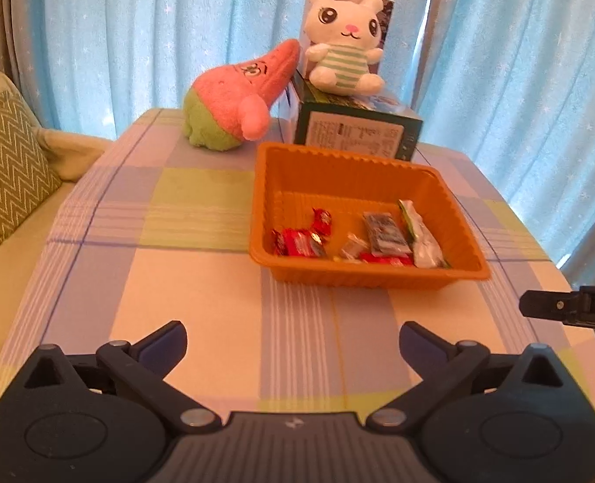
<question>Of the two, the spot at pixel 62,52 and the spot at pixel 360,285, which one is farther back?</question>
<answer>the spot at pixel 62,52</answer>
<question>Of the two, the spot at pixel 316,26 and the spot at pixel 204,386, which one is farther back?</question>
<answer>the spot at pixel 316,26</answer>
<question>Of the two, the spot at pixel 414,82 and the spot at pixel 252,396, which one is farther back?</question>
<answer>the spot at pixel 414,82</answer>
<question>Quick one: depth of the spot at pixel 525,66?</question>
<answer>about 59.9 centimeters</answer>
